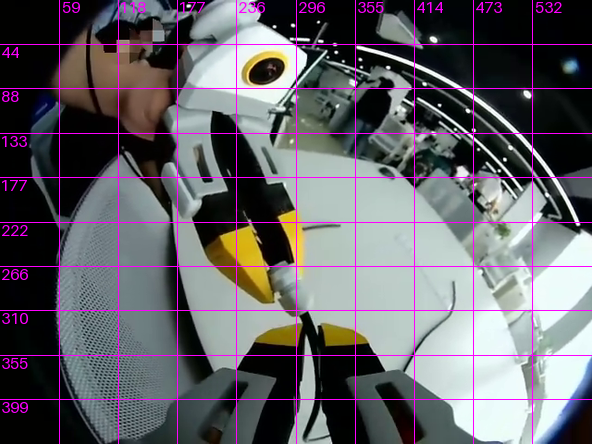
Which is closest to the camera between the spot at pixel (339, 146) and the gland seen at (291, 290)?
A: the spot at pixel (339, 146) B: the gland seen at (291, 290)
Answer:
B
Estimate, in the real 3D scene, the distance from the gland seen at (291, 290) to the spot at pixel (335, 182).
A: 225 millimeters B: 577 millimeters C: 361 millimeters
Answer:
B
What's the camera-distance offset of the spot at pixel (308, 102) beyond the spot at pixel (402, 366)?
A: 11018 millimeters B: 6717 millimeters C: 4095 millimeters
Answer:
C
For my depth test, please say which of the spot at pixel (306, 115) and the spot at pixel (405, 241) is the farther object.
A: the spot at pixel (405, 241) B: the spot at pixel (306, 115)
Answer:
B
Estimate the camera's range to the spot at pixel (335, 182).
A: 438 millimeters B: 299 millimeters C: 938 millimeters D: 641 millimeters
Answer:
D
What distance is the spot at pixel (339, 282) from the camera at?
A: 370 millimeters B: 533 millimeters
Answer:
A
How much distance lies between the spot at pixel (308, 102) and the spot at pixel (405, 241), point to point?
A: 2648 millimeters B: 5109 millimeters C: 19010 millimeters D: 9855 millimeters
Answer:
B
